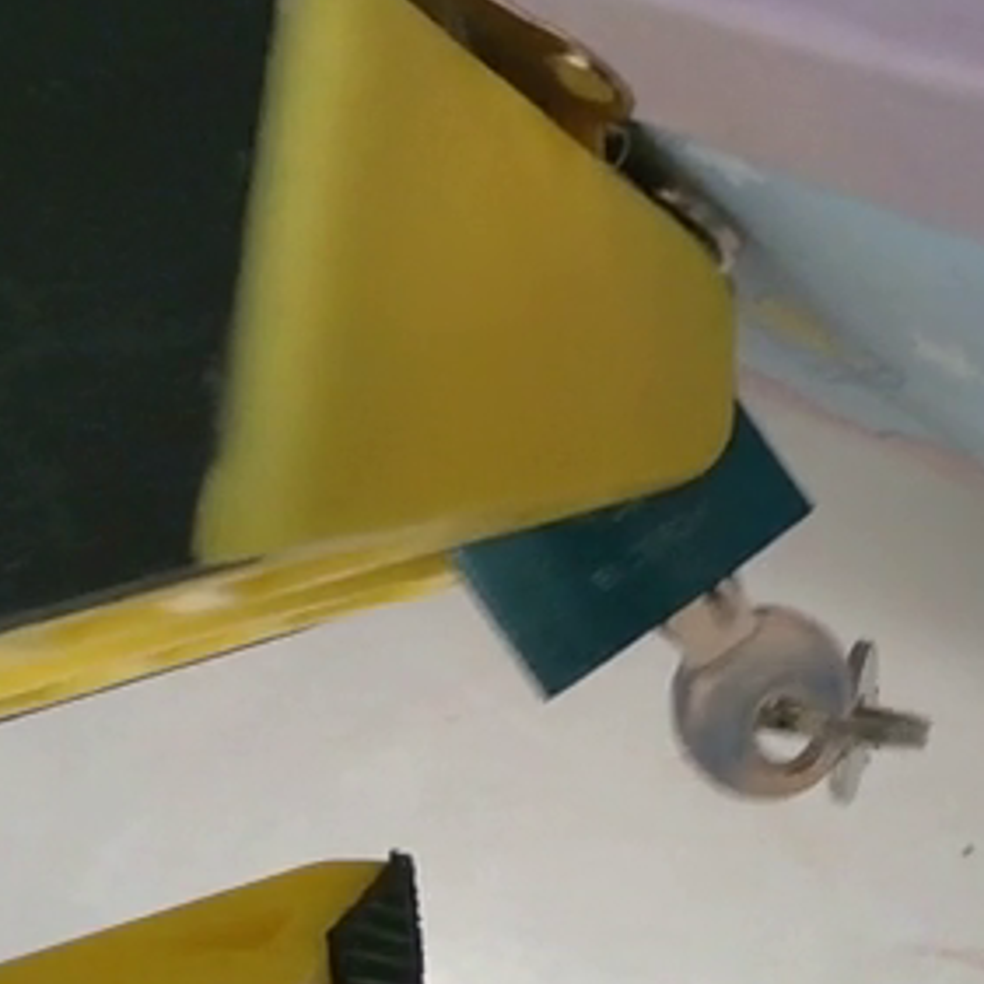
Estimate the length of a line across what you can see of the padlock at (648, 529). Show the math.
True span: about 2.5 cm
Opposite edges: (499, 629), (770, 448)
Span in pixels = sqrt((770 - 499)^2 + (629 - 448)^2) = 326 px
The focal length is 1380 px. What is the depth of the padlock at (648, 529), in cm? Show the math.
Distance = focal length * true span / span in pixels = 1380 * 2.5 / 326 = 10.6 cm
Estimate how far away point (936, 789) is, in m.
0.174
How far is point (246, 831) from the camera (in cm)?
20.6
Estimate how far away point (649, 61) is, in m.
0.083
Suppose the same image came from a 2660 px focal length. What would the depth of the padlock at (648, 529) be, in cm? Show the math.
Distance = focal length * true span / span in pixels = 2660 * 2.5 / 326 = 20.4 cm
